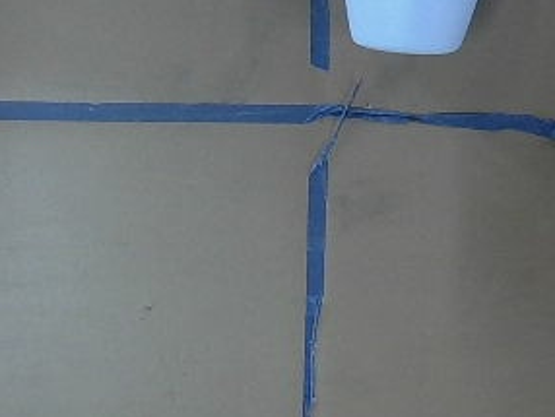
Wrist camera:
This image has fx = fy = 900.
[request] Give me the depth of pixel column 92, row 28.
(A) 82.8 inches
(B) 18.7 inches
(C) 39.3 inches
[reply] (B)
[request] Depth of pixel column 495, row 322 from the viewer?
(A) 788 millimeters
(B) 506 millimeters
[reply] (B)
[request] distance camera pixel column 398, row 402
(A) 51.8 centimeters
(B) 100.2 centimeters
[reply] (A)
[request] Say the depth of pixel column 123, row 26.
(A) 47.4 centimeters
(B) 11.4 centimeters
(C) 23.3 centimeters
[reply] (A)
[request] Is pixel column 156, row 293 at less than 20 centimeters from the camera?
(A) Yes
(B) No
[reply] (B)
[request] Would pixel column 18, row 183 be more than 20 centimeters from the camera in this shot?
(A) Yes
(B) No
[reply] (A)
